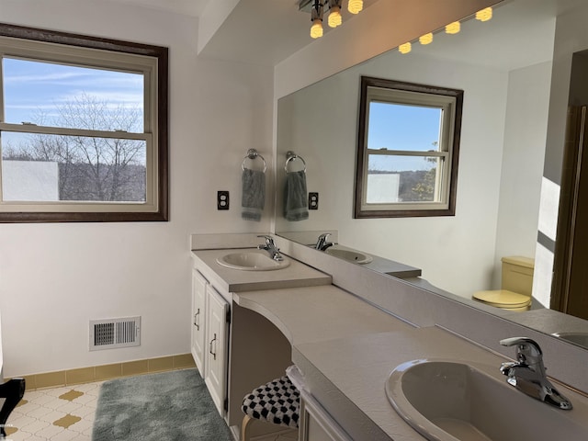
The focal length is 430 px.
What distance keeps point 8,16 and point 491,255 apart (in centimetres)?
272

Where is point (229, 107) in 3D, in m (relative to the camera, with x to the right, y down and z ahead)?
(-0.44, -0.76, 2.87)

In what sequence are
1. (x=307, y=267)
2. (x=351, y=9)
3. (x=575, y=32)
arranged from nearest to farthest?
(x=575, y=32)
(x=351, y=9)
(x=307, y=267)

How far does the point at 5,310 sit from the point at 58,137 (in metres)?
1.07

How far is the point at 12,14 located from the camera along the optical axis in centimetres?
236

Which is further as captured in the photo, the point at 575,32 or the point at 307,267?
the point at 307,267

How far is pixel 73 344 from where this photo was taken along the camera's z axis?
2.66 metres

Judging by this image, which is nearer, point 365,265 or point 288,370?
point 288,370

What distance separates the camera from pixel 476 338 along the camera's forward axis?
1.31 metres

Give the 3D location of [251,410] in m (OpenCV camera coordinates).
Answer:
(-0.16, 0.71, 1.60)

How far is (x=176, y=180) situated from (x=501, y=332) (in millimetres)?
2148

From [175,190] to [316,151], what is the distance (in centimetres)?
99

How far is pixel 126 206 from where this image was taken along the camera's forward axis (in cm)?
271

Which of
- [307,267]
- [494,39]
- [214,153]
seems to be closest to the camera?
[494,39]

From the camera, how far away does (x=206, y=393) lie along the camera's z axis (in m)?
2.57

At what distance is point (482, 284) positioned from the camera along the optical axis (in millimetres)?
1334

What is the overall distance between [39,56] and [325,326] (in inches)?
89.8

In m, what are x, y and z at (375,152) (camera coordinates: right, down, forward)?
(0.36, -0.30, 1.90)

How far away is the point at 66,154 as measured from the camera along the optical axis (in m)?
2.58

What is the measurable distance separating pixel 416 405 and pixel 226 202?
2097 mm

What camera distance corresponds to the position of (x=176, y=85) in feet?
9.00

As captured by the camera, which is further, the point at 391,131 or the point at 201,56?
the point at 201,56

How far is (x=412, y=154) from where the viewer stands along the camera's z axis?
1.69 metres
